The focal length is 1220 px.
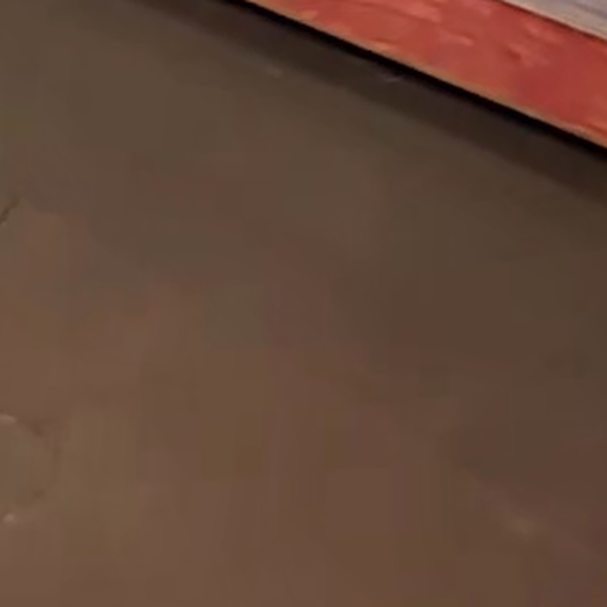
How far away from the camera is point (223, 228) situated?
66.15 inches

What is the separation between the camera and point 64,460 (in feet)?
5.111

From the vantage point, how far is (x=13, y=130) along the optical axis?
175.8 centimetres

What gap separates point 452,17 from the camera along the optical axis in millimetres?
1634

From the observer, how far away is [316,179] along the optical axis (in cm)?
168.6

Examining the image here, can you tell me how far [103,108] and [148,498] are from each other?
0.565 m

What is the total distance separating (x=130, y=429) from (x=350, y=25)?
61.7 cm

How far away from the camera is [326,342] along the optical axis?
162.6 cm

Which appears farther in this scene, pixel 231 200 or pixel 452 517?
pixel 231 200

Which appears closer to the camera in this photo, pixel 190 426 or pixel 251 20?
pixel 190 426

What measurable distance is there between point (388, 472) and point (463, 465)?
96 millimetres

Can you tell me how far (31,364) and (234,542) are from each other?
346mm

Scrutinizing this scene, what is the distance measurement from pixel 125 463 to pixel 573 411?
57.8 centimetres

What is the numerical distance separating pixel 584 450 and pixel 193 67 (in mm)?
764

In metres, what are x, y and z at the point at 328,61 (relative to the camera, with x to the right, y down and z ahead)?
(0.035, -0.345, 1.723)

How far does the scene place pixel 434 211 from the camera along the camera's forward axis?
1658mm

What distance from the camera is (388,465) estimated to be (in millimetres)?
1571

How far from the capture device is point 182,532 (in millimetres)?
1520

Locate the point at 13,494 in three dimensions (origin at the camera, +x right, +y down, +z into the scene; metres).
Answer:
(-0.349, 0.229, 1.533)

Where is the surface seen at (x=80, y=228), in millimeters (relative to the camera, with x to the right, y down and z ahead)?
(-302, -104, 1687)
